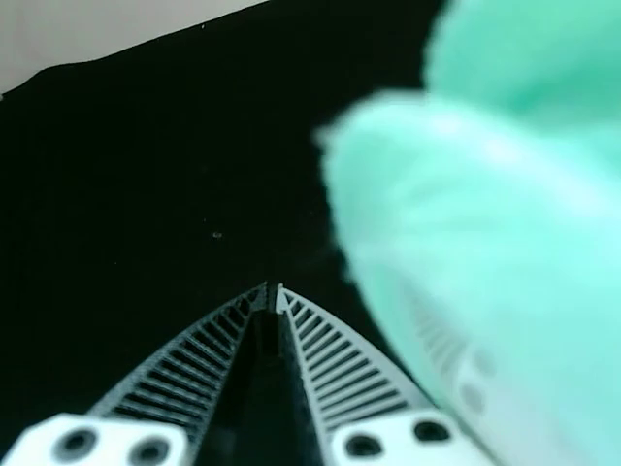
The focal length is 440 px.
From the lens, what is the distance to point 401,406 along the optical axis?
0.086 meters

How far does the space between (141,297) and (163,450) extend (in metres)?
0.195

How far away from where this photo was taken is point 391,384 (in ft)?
0.300

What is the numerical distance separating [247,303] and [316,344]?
2.8cm

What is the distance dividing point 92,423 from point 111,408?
0.010m

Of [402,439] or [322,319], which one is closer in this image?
[402,439]

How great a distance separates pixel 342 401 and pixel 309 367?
12 millimetres

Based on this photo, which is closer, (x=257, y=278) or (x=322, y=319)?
(x=322, y=319)

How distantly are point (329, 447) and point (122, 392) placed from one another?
4.3 centimetres

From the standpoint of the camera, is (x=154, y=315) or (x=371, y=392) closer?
(x=371, y=392)

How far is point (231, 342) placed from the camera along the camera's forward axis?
107 mm

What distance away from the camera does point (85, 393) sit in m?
0.234

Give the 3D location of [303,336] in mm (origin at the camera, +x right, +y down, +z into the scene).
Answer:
(1, 26, 108)

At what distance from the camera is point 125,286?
258mm

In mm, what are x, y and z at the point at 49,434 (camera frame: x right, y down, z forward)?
(-41, 33, 72)

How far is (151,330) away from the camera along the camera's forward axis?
0.245 metres

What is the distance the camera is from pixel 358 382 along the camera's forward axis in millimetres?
92

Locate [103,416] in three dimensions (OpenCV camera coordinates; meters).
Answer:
(-0.036, 0.035, 0.082)

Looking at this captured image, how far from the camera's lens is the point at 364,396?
0.089 m

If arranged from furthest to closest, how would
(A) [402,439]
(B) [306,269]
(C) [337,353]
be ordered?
(B) [306,269] → (C) [337,353] → (A) [402,439]

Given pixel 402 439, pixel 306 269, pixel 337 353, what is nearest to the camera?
pixel 402 439

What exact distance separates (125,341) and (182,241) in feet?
0.211

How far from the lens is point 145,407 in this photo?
8.6cm
